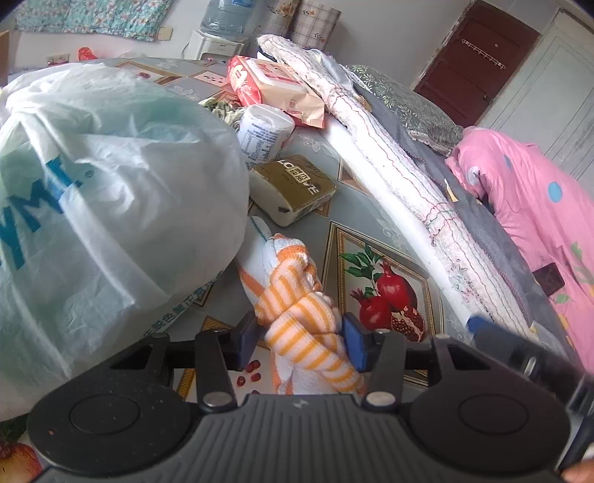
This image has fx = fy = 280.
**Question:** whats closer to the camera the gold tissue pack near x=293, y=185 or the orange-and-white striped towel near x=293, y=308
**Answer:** the orange-and-white striped towel

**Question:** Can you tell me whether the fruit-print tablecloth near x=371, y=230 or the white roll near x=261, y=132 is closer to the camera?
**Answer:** the white roll

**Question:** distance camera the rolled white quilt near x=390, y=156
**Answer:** about 32.1cm

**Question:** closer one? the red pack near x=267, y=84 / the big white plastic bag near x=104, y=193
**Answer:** the big white plastic bag

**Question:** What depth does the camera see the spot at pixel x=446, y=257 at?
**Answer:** about 27.2cm

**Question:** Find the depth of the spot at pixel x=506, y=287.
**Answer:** about 27.0cm

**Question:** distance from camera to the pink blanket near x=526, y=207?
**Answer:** about 50.0cm

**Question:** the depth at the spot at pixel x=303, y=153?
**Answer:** about 32.6cm

